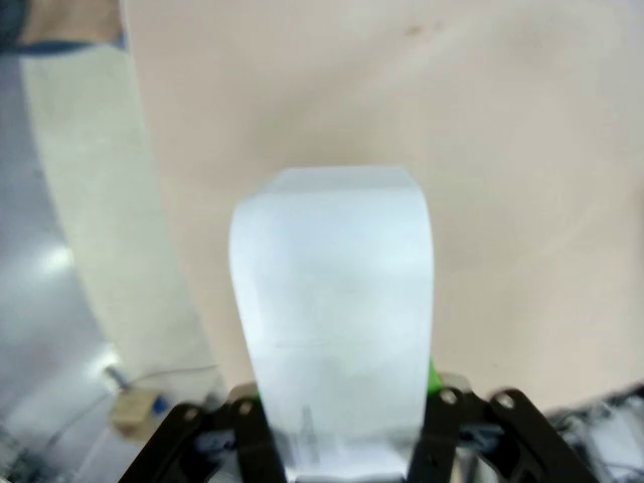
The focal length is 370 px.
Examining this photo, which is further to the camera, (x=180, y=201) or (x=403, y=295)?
(x=180, y=201)

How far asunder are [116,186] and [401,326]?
1.364m

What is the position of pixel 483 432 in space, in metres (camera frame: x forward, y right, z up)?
(0.093, 0.049, -0.056)

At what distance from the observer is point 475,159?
0.201 m

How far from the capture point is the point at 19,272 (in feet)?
4.508

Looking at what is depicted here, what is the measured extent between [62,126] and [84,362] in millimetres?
1213

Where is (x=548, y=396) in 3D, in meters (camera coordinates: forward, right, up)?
(0.273, 0.210, -0.139)

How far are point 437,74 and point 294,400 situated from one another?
181 mm

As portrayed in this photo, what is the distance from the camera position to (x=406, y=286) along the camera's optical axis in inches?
3.30

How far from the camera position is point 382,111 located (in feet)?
0.642

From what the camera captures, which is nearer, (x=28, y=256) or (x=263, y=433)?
(x=263, y=433)

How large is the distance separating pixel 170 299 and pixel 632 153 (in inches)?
58.10

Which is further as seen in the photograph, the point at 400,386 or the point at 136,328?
the point at 136,328

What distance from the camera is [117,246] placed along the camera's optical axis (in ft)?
4.238

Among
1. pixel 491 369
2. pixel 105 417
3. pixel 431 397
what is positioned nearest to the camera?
pixel 431 397

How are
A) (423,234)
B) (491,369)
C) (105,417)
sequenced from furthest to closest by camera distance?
(105,417)
(491,369)
(423,234)

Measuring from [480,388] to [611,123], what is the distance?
9.12 inches

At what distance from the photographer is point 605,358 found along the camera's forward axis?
0.827 ft

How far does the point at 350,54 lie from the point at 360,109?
0.032 metres

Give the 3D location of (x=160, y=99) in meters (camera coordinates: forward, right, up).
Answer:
(0.203, -0.103, 0.094)

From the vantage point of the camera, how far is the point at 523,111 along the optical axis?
18.5 cm

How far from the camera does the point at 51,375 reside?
5.402 feet

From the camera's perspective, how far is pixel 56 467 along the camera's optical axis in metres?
1.919
